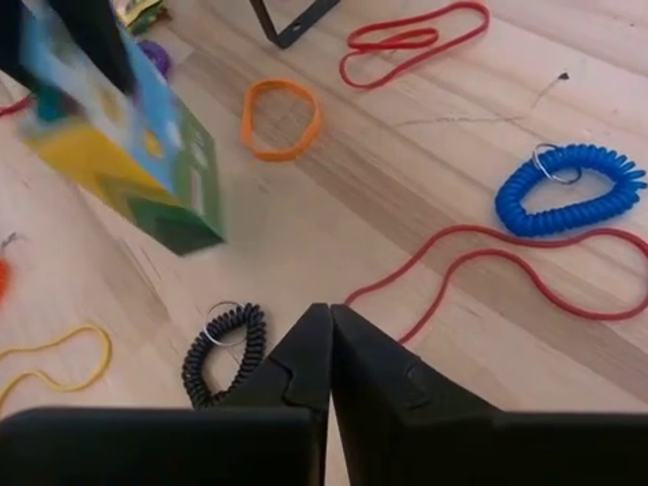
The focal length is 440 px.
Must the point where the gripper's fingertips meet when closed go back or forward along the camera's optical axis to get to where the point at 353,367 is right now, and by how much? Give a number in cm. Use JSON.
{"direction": "back", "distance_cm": 2.8}

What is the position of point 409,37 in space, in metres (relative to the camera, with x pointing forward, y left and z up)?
(0.276, -0.053, 0.128)

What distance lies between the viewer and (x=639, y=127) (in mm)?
215

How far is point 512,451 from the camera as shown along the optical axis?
0.117 feet

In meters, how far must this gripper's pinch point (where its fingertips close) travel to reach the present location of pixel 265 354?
0.113

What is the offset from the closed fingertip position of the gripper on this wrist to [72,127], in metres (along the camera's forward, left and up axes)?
(0.026, 0.084, 0.057)

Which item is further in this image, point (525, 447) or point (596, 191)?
point (596, 191)

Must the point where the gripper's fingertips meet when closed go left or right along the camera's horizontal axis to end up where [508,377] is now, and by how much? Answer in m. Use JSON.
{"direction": "right", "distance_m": 0.073}

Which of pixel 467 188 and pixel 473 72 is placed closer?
pixel 467 188

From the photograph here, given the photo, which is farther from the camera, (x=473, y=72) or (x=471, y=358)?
(x=473, y=72)

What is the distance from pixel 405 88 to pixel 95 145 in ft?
0.592

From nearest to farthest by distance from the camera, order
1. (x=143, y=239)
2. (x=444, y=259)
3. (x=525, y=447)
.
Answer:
(x=525, y=447) → (x=444, y=259) → (x=143, y=239)

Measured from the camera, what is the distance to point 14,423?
0.106 ft

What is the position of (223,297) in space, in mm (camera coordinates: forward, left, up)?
(233, 55, -30)

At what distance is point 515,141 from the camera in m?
0.228

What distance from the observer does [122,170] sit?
15.6 cm

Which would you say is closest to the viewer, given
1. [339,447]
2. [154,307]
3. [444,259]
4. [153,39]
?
[339,447]

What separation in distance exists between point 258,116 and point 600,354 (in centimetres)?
22.3

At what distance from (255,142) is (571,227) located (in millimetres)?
178

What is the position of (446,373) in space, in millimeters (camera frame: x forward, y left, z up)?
(190, -52, -56)

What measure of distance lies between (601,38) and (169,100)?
0.227 metres

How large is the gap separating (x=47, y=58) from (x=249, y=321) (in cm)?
13.9

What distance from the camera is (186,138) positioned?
216 millimetres

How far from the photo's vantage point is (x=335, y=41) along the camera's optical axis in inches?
11.51

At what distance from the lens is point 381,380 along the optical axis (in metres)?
0.068

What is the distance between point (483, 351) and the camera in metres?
0.191

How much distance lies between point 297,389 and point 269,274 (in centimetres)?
17.1
